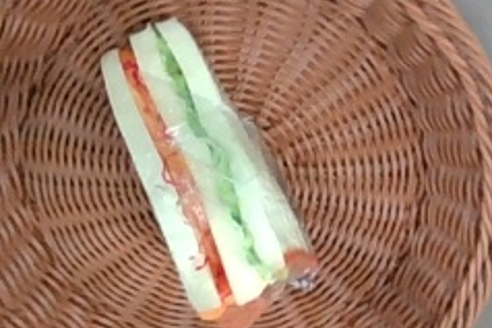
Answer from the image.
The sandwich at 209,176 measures 2.2 inches across.
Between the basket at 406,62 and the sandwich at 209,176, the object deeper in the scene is the basket.
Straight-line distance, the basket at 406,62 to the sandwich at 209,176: 4.9 inches.
